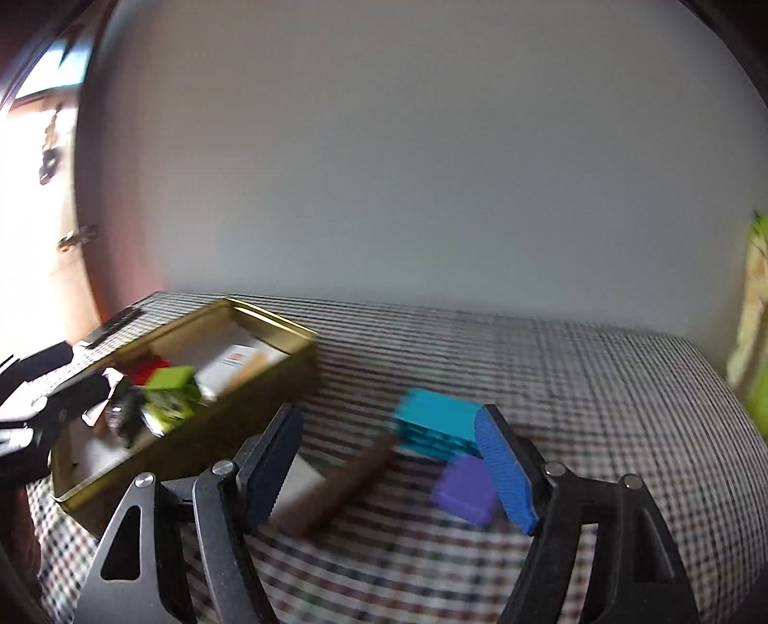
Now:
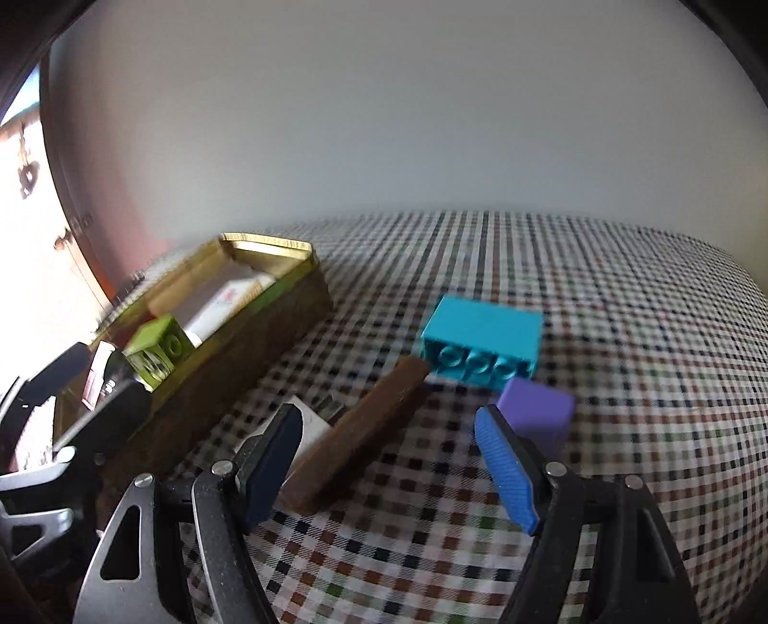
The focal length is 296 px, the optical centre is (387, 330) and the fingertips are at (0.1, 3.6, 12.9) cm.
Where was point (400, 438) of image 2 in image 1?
[372, 491]
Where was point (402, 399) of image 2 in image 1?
[376, 463]
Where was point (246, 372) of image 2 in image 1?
[248, 426]
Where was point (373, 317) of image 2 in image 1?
[356, 396]
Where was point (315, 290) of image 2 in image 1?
[309, 366]
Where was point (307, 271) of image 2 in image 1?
[306, 352]
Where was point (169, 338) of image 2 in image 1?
[189, 386]
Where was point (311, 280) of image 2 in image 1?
[309, 359]
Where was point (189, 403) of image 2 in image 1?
[198, 443]
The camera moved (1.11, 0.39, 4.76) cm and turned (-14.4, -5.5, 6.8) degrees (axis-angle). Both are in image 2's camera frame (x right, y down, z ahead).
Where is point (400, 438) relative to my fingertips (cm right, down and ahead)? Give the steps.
Same point in image 1: (372, 491)
Lens distortion: too large to triangulate
Estimated depth ≈ 13.7 cm
Right of the camera ≈ 0.6 cm
Down from the camera ≈ 5.3 cm
From the fingertips = (right, down, depth) − fingertips = (0.6, 5.3, 13.7) − (0.1, 3.6, 12.9) = (0.5, 1.7, 0.8) cm
If I closed now, would that point be between the fingertips? maybe
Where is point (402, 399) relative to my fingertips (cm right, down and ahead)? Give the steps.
Same point in image 1: (376, 463)
Lens distortion: too large to triangulate
Estimated depth ≈ 13.7 cm
Right of the camera = (x − centre x) × depth / focal length = (402 − 387) × 13.7 / 296 = 0.7 cm
Down from the camera = (y − centre y) × depth / focal length = (399 − 330) × 13.7 / 296 = 3.2 cm
From the fingertips = (right, down, depth) − fingertips = (0.7, 3.2, 13.7) − (0.1, 3.6, 12.9) = (0.6, -0.4, 0.8) cm
If I closed now, would that point be between the fingertips? maybe
